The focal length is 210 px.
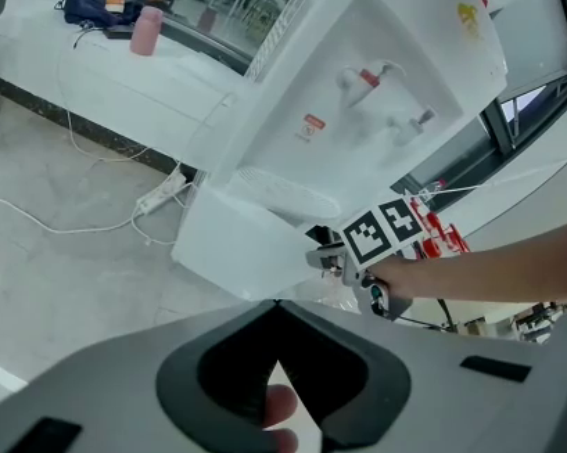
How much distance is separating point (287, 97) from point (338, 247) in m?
0.239

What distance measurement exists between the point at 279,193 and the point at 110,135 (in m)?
0.710

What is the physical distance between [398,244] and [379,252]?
0.087 ft

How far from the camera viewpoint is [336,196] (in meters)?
0.418

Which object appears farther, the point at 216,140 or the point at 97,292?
the point at 216,140

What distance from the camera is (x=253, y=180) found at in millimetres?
327

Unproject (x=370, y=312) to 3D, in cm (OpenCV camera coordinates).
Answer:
(12.8, 12.9, 29.2)

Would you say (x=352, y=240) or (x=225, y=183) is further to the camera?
(x=225, y=183)

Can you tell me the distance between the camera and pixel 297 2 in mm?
203

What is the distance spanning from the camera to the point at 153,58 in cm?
43.7

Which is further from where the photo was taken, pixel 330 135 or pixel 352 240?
pixel 330 135

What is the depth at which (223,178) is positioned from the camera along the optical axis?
31.9 centimetres

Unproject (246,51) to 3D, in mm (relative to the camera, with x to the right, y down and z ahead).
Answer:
(-163, -753, 710)

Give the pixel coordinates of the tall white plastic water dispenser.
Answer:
(359, 104)

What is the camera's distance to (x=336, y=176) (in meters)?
0.372

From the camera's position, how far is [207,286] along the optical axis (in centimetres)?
64.1

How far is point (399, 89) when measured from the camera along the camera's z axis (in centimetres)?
22.2

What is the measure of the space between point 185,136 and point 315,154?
1.614 feet
